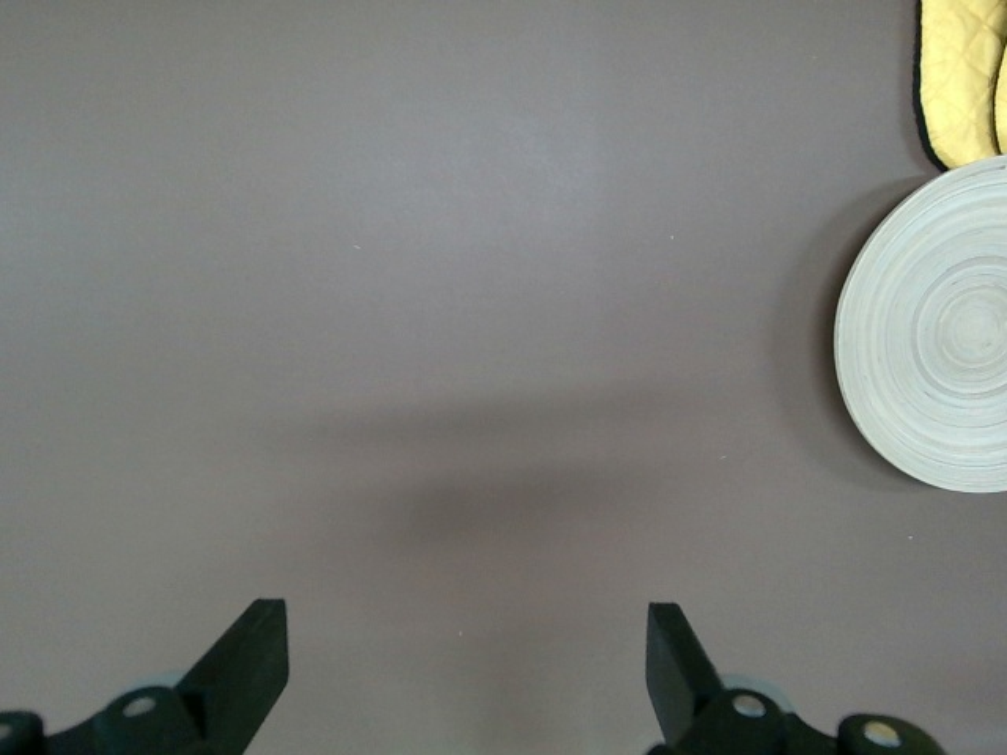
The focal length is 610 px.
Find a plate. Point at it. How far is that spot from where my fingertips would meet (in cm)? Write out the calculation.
Where the fingertips would meet: pixel (470, 614), depth ≈ 16.4 cm
Plate: pixel (921, 318), depth ≈ 54.5 cm
Forward = object depth - fingertip depth = 54.5 - 16.4 = 38.1 cm
Right of the fingertips ≈ 38.3 cm
Down from the fingertips ≈ -12.2 cm
Total distance = √(forward² + right² + down²) = √(38.1² + 38.3² + (-12.2)²) = 55.4 cm
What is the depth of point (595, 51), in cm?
51.5
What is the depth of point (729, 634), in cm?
61.2
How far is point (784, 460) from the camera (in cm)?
58.2
